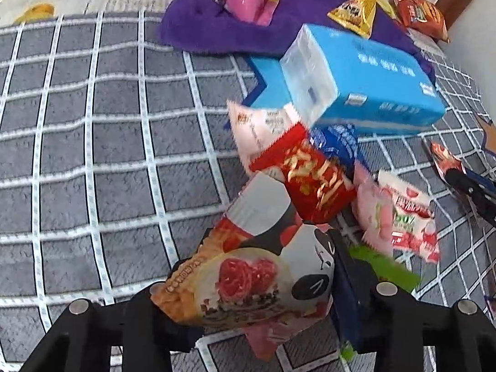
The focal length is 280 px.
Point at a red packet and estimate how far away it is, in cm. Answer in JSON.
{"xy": [319, 188], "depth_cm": 17.7}
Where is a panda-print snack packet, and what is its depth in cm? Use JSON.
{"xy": [263, 264], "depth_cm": 7.6}
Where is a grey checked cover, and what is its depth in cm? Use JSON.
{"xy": [75, 161], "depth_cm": 15.0}
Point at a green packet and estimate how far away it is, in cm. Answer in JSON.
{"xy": [385, 266], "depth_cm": 14.2}
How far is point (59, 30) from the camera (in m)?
0.181
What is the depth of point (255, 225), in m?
0.082
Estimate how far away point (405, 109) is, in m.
0.231
